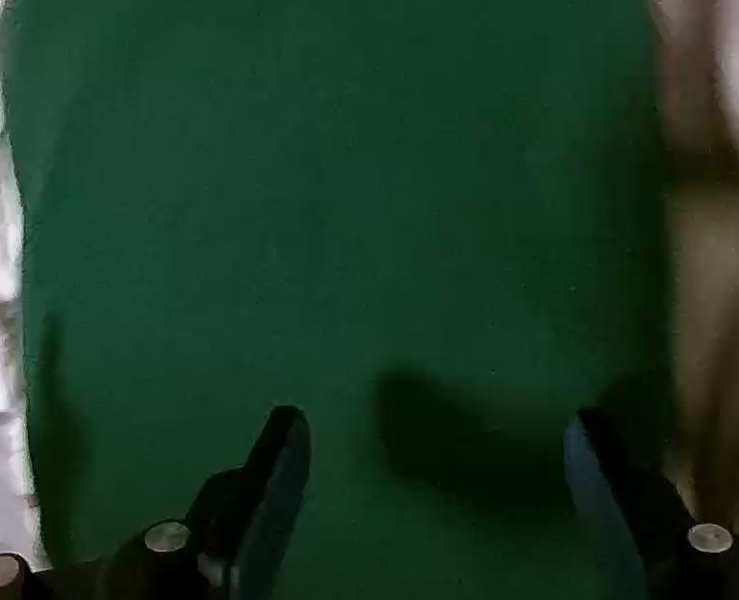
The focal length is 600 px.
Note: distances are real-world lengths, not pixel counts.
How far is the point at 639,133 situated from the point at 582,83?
19mm

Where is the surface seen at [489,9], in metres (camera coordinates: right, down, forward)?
(0.029, -0.075, 0.138)

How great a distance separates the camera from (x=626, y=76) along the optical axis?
12.7 cm

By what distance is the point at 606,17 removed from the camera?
0.127 metres

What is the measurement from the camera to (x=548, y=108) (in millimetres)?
136

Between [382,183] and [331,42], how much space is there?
0.044 metres

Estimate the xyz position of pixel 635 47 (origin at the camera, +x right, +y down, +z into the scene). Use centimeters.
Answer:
(6.4, -6.2, 12.5)

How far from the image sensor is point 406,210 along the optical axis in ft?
0.510

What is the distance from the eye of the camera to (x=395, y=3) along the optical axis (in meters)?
0.148

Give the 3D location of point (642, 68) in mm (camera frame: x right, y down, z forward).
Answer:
(65, -56, 125)

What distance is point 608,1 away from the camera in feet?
0.412

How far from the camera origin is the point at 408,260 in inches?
6.17

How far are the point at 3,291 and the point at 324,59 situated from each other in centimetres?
51.3

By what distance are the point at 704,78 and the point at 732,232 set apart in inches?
1.48

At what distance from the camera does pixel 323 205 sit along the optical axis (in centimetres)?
16.6

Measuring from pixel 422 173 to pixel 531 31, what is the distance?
0.153 feet

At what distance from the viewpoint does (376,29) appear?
15.2 cm

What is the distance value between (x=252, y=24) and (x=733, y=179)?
5.70 inches
